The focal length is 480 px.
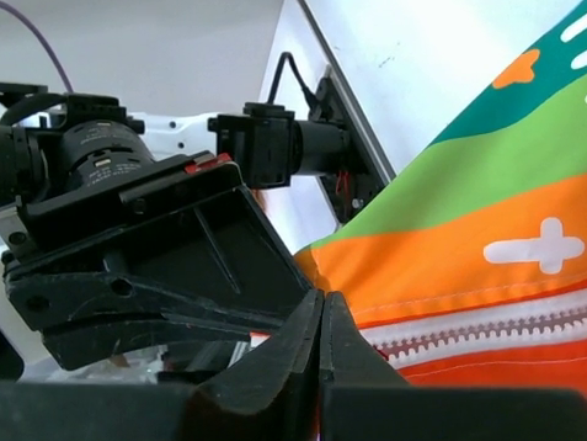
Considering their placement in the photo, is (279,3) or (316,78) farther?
(279,3)

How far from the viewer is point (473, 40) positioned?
371 mm

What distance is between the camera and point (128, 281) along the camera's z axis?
18.7cm

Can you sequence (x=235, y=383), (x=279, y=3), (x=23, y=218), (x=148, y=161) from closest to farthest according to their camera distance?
(x=235, y=383)
(x=23, y=218)
(x=148, y=161)
(x=279, y=3)

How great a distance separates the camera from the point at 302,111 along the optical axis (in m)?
0.688

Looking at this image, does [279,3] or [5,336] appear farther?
[279,3]

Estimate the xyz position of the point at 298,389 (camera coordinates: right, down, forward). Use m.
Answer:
(0.001, 0.027, 0.075)

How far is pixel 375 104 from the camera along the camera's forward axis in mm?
511

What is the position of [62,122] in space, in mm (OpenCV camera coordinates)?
(-139, -59, 308)

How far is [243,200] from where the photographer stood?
8.43 inches

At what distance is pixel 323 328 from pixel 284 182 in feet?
1.373

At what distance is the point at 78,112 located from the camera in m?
0.311

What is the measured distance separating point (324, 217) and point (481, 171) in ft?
1.493

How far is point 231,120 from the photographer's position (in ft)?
1.594

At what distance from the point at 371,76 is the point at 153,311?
0.401 meters

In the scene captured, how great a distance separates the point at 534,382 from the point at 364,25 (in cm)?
45.9

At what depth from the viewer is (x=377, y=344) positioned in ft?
0.533

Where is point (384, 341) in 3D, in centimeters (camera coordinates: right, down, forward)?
(3.1, 4.2, 16.3)

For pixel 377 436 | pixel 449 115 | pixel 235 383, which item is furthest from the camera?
pixel 449 115

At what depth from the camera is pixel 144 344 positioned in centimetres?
20.7

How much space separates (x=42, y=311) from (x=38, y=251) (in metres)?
0.023

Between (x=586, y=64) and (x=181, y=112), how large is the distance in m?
0.737

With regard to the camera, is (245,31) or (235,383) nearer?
(235,383)
